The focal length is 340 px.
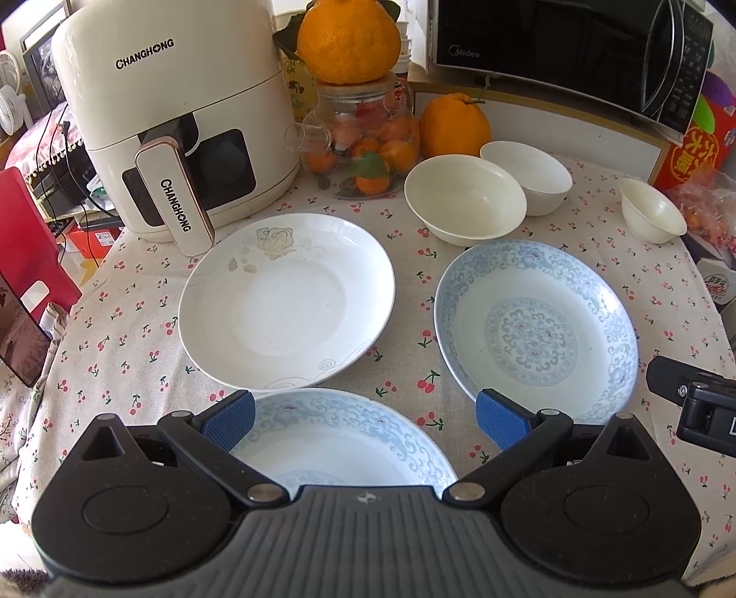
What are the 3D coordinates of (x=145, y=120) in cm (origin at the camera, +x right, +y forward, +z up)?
(-18.9, 21.4, 16.5)

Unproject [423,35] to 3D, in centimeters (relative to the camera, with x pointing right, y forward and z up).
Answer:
(7.8, 34.0, 37.0)

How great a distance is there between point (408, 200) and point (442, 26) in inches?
10.21

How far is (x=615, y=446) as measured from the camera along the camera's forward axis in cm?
7.3

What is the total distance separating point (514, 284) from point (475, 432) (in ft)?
0.45

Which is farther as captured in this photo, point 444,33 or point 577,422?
point 444,33

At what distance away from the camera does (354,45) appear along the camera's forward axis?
223 mm

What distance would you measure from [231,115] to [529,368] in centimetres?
32.5

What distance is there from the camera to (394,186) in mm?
358

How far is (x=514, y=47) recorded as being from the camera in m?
0.31

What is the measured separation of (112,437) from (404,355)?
0.666ft

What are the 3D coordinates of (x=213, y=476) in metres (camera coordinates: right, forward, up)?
(-0.033, 0.063, -0.036)

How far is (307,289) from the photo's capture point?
0.28 metres

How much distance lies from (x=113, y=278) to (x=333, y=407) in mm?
305

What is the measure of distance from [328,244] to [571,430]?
0.26m

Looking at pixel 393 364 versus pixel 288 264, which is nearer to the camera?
pixel 393 364

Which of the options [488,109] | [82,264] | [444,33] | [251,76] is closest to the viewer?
[251,76]

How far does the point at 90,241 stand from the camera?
2.434ft

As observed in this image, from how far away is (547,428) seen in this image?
83mm

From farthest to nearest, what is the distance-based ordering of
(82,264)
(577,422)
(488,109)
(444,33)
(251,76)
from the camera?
(82,264) > (488,109) > (444,33) > (251,76) > (577,422)

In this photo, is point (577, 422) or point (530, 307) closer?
point (577, 422)

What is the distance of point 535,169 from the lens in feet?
1.16

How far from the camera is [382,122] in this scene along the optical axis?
1.031 ft
